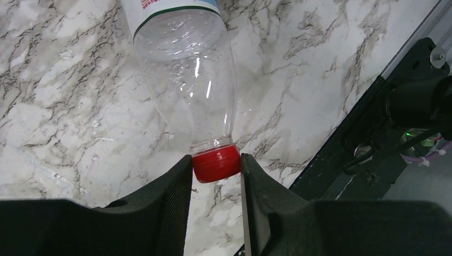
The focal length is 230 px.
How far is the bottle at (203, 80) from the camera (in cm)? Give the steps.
Physical size ~ 5.5 cm
Opposite edges: (151, 95), (235, 71)
Size in the image = sqrt((235 - 151)**2 + (95 - 71)**2) = 87 px
Distance from the camera = focal length * physical size / size in the image = 230 * 5.5 / 87 = 14.5 cm
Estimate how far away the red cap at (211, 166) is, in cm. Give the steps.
Physical size ~ 2.8 cm
Opposite edges: (194, 171), (239, 158)
Size in the image = sqrt((239 - 194)**2 + (171 - 158)**2) = 47 px
Distance from the camera = focal length * physical size / size in the image = 230 * 2.8 / 47 = 13.7 cm
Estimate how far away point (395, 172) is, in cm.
32.9
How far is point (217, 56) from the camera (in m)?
0.142
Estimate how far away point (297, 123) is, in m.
0.285
